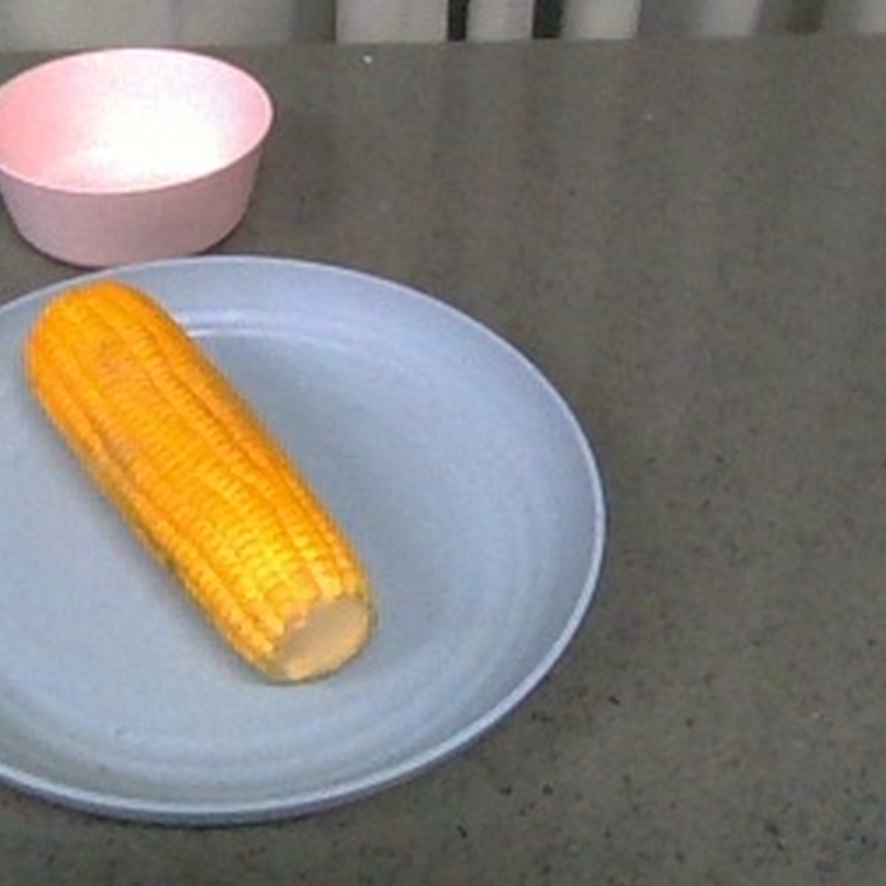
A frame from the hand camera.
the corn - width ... 45 mm
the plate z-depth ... 397 mm
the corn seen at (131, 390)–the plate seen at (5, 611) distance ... 72 mm
